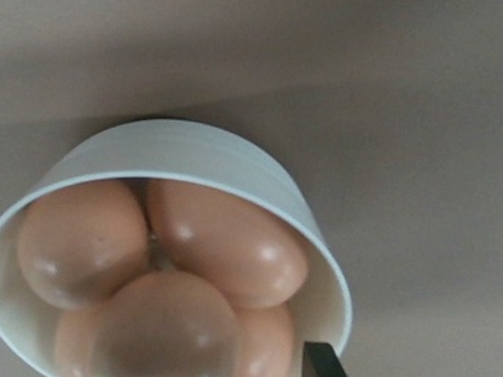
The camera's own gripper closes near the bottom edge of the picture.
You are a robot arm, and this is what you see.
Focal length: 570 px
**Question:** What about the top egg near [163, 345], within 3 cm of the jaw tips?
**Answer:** yes

